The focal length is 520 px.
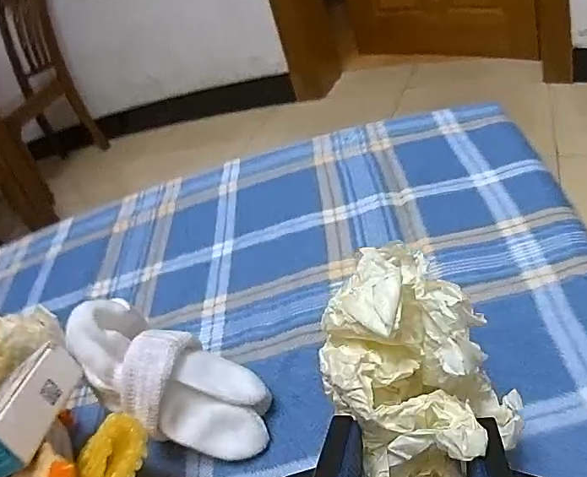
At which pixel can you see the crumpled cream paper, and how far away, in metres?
[409,379], 0.118 metres

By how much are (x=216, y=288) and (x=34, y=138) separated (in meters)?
2.603

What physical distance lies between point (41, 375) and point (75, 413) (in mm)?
72

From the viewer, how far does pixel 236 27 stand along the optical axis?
1820 mm

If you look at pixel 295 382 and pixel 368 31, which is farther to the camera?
pixel 368 31

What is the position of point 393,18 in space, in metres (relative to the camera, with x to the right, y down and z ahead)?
(0.355, -0.889, 1.936)

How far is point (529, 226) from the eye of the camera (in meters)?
0.230

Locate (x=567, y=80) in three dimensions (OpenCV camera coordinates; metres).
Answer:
(0.872, -0.550, 1.500)

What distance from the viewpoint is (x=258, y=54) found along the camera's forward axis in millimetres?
1871

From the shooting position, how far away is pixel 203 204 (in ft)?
1.142

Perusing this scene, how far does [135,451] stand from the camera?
160 millimetres

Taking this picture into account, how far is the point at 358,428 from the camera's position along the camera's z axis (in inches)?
4.43

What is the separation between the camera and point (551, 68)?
1.511 m

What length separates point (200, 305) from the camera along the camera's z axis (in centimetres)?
26.6

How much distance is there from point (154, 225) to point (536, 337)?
0.258m

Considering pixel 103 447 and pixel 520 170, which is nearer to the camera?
pixel 103 447

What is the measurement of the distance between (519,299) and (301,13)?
175.4 centimetres

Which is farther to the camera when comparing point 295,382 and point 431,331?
point 295,382
